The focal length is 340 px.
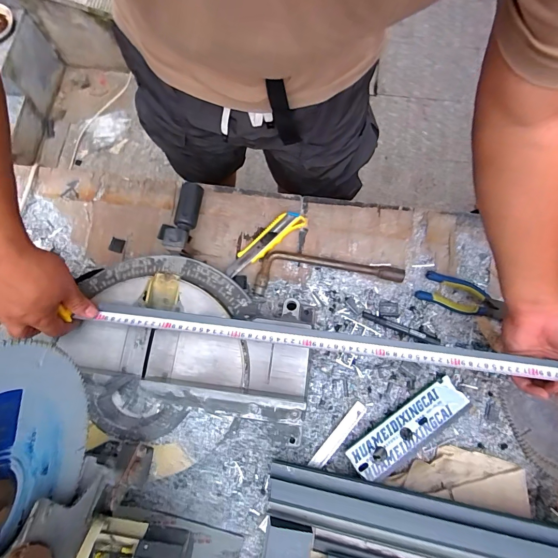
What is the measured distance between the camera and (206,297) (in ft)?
1.728

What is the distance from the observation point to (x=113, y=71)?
1574 millimetres

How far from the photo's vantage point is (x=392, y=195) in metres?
1.399

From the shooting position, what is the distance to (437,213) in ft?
2.049

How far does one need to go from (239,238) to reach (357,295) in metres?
0.236

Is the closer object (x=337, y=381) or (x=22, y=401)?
(x=22, y=401)

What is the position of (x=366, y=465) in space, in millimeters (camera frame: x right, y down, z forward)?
(133, 285, 520)

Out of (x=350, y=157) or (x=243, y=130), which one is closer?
(x=243, y=130)

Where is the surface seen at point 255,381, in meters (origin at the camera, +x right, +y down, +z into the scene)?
(-0.034, 0.149, 0.496)

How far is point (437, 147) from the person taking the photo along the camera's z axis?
140.2 centimetres

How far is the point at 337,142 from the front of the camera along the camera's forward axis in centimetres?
66.2

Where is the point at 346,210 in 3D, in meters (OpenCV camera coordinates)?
(0.124, -0.125, 0.626)

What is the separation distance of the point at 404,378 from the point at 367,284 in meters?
0.170

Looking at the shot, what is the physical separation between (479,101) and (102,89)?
1.690 m

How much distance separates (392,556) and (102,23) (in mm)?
1735

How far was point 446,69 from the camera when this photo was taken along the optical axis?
63.60 inches

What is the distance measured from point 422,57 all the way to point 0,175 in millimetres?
1936

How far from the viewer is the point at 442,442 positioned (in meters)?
0.555

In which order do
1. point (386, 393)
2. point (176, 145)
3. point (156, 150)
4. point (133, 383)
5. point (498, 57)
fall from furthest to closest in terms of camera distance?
point (156, 150), point (176, 145), point (386, 393), point (133, 383), point (498, 57)

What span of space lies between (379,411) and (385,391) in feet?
0.115

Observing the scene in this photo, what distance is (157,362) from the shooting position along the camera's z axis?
1.654 ft

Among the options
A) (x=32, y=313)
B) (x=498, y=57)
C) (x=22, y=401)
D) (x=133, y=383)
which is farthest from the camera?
(x=133, y=383)

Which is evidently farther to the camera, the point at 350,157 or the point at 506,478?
the point at 350,157
